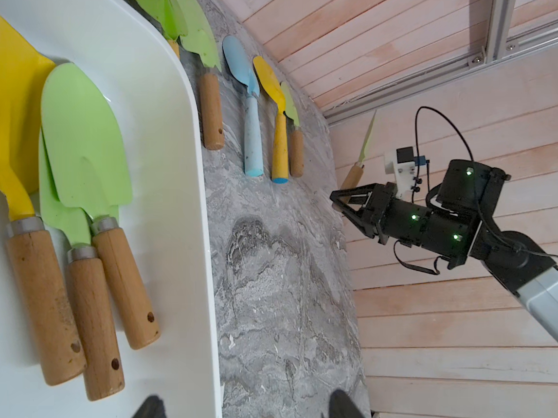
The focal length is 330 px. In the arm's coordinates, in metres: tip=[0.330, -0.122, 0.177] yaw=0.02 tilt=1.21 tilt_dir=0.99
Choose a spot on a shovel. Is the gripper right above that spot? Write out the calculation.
Shovel: at (85, 148)
Where the gripper would land: (6, 393)
Gap right in the image ≈ 0.003 m
Gap up in the image ≈ 0.140 m
Image right, in the arm's axes = (cos(yaw), sin(yaw)) = (cos(0.02), sin(0.02)) = (1.000, 0.020)
Image up, in the arm's axes = (-sin(yaw), cos(yaw)) = (-0.020, 1.000)
Move = gap right × image right + gap up × image up = 0.003 × (1.000, 0.020) + 0.140 × (-0.020, 1.000) = (0.000, 0.140) m
New position = tip + move = (0.330, -0.122) + (0.000, 0.140) = (0.330, 0.018) m
Distance to move = √(0.000² + 0.140²) = 0.140 m
Lined up (within 0.02 m)? 0.140 ≥ 0.02, so no
